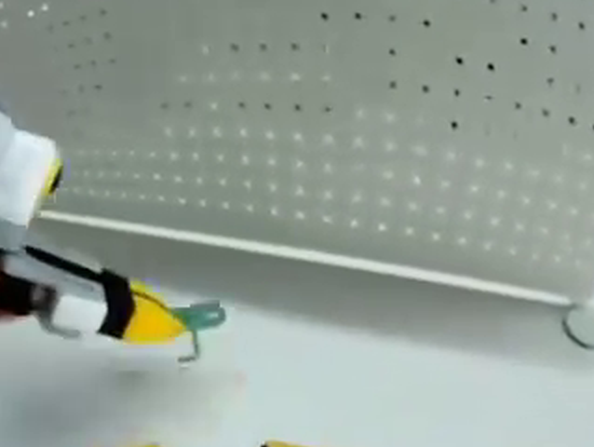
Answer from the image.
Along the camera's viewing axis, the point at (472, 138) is 29.2cm out.
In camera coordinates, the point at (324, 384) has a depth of 26.9cm.
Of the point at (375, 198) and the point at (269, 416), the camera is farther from the point at (375, 198).
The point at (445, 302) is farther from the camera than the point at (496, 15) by 10.5cm.
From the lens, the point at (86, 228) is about 45.2cm away.
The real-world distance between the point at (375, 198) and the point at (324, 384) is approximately 16.3cm.
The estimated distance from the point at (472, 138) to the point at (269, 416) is 25.8cm.
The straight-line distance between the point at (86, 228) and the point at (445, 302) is 42.5cm.
